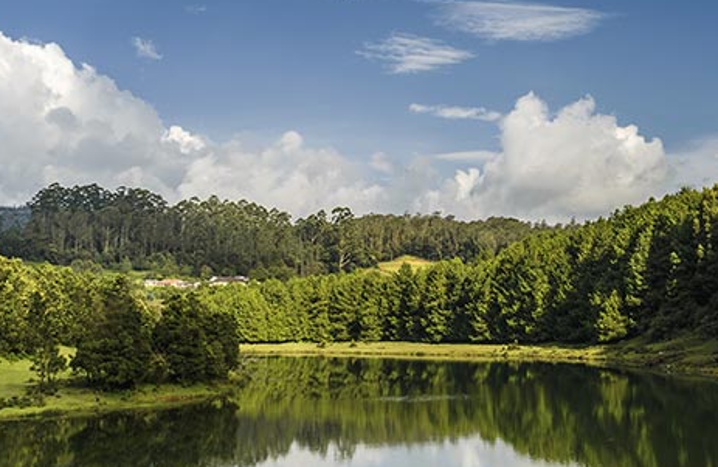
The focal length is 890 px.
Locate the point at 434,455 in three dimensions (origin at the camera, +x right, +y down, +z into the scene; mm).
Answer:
(5898, 16637, 67132)

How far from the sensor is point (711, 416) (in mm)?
77144

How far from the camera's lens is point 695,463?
5687 cm

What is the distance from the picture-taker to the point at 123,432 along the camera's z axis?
275ft

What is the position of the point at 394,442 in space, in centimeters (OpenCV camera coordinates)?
(316, 1719, 7384)

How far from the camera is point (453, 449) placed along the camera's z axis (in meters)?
69.5

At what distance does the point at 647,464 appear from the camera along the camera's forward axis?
57646 mm

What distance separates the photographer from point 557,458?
206ft

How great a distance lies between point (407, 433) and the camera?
7861cm

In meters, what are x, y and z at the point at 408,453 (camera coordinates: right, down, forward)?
(3.98, 16.72, 68.18)

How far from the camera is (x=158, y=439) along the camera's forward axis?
78886 mm

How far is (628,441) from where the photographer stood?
67235 millimetres
